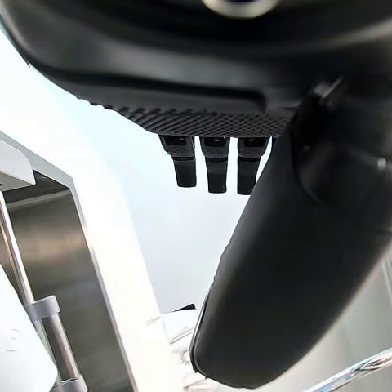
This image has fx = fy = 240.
**Question:** Please compute the straight-line distance between the spot at pixel (195, 135) and the spot at pixel (10, 171).
A. 10.3 centimetres B. 17.8 centimetres C. 53.3 centimetres D. 30.8 centimetres
**Answer:** B.

**Question:** Guess how far the spot at pixel (220, 59) is from the lens.
A. 9.1 centimetres B. 4.4 centimetres C. 18.9 centimetres
**Answer:** B.

**Question:** Given 20 centimetres, is the spot at pixel (149, 122) nearer the camera than that?
A. No B. Yes
**Answer:** B.

**Question:** depth of the spot at pixel (10, 171)
A. 20.7 centimetres B. 12.6 centimetres
**Answer:** A.

**Question:** depth of the spot at pixel (243, 287)
A. 3.7 centimetres B. 6.1 centimetres
**Answer:** B.

**Question:** Give the range difference of the spot at pixel (195, 135) relative to the spot at pixel (264, 366).
A. 2.7 centimetres B. 1.6 centimetres
**Answer:** A.

**Question:** So how far away from us is the spot at pixel (256, 133) in this picture?
A. 8.1 centimetres B. 3.9 centimetres
**Answer:** A.

